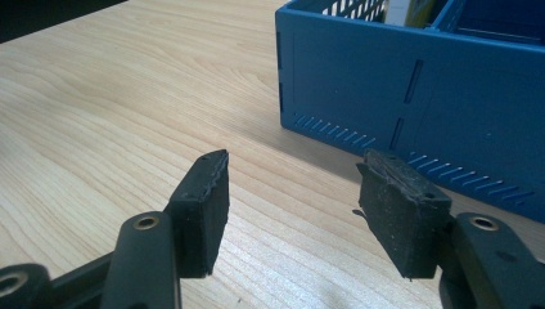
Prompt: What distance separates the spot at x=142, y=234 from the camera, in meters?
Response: Estimated at 0.062 m.

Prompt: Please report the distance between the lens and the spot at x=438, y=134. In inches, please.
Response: Depth: 6.0 in.

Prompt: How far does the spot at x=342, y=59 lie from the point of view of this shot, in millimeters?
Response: About 158 mm from the camera.

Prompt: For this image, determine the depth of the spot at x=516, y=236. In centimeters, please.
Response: 6.1 cm, roughly.

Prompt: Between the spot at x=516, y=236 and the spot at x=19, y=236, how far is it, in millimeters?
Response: That's roughly 232 mm.

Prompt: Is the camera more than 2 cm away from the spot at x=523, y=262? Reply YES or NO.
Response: YES

